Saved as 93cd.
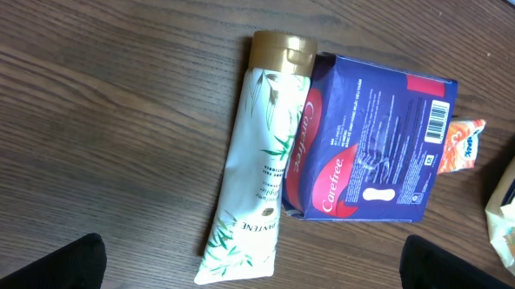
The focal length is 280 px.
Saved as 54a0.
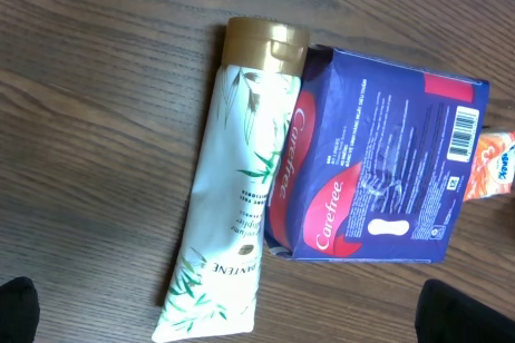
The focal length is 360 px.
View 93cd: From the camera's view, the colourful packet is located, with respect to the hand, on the right.
